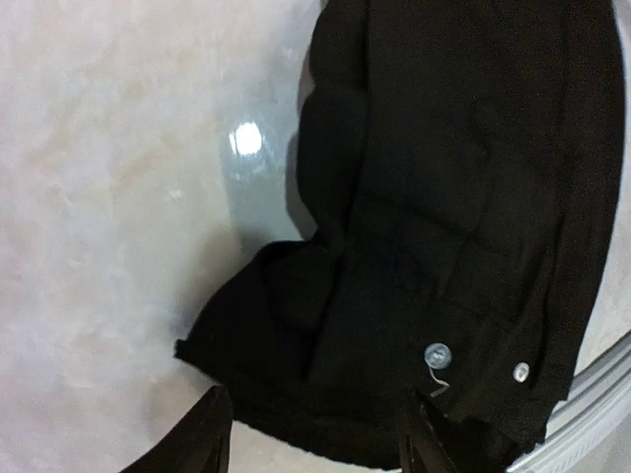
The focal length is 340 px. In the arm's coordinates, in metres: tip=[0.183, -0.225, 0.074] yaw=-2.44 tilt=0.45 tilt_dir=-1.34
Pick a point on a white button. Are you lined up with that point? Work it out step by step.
White button: pixel (437, 354)
Where the gripper would land: (292, 353)
Error right in the picture ≈ 0.063 m
Error up in the picture ≈ -0.004 m
Picture right, in the arm's axes = (cos(yaw), sin(yaw)) = (cos(-2.44), sin(-2.44)) = (-0.764, -0.645)
Picture up, in the arm's axes = (-sin(yaw), cos(yaw)) = (0.645, -0.764)
Move = error right × picture right + error up × picture up = 0.063 × (-0.764, -0.645) + (-0.004) × (0.645, -0.764) = (-0.051, -0.038) m
Goal = tip + move = (0.183, -0.225) + (-0.051, -0.038) = (0.132, -0.263) m
Distance to move = √((-0.051)² + (-0.038)²) = 0.064 m
Lined up (within 0.02 m)? 0.064 ≥ 0.02, so no
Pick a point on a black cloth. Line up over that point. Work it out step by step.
Black cloth: pixel (463, 122)
Where the gripper would land: (292, 353)
Error right in the picture ≈ 0.080 m
Error up in the picture ≈ 0.103 m
Picture right, in the arm's axes = (cos(yaw), sin(yaw)) = (cos(-2.44), sin(-2.44)) = (-0.764, -0.645)
Picture up, in the arm's axes = (-sin(yaw), cos(yaw)) = (0.645, -0.764)
Move = error right × picture right + error up × picture up = 0.080 × (-0.764, -0.645) + 0.103 × (0.645, -0.764) = (0.005, -0.130) m
Goal = tip + move = (0.183, -0.225) + (0.005, -0.130) = (0.188, -0.355) m
Distance to move = √(0.005² + (-0.130)²) = 0.130 m
Lined up before moving (within 0.02 m)? 0.130 ≥ 0.02, so no
